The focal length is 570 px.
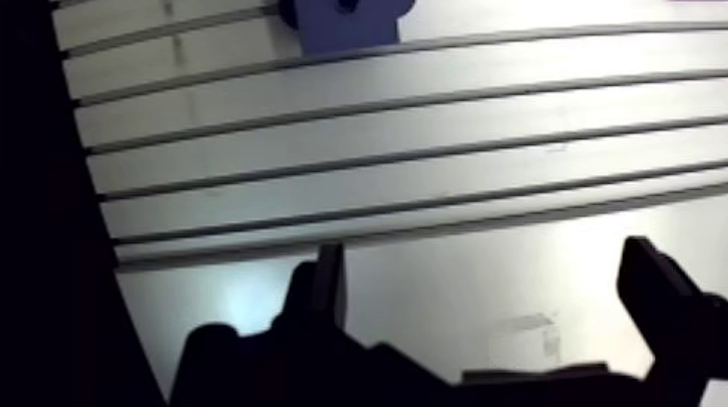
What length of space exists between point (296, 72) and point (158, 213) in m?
0.200

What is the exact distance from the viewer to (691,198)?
53.1 centimetres

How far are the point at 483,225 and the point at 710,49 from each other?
0.297 meters

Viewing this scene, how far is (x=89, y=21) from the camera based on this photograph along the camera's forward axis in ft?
1.549

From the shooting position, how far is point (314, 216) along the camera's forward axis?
551mm

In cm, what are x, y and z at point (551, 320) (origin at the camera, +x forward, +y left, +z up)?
(58.5, -20.2, -12.7)

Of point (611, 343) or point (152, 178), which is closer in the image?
point (152, 178)

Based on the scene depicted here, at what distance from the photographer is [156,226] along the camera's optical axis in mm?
551

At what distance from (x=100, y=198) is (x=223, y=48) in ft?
0.672

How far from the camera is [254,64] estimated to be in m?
0.496

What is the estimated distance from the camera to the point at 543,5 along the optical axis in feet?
1.540

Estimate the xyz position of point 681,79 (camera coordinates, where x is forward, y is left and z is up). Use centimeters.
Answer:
(49.5, -31.5, 12.3)

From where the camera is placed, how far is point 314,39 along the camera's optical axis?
1.361 ft

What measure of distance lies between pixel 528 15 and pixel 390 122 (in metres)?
0.159

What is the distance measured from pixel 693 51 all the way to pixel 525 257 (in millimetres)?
272

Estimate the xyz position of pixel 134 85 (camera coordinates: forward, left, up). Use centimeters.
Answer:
(49.6, 21.6, 10.9)

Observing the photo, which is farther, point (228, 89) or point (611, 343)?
point (611, 343)

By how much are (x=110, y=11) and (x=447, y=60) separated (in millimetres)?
314

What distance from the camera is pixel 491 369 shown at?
608 millimetres

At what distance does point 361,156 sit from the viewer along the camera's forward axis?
0.524 metres

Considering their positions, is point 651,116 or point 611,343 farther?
point 611,343
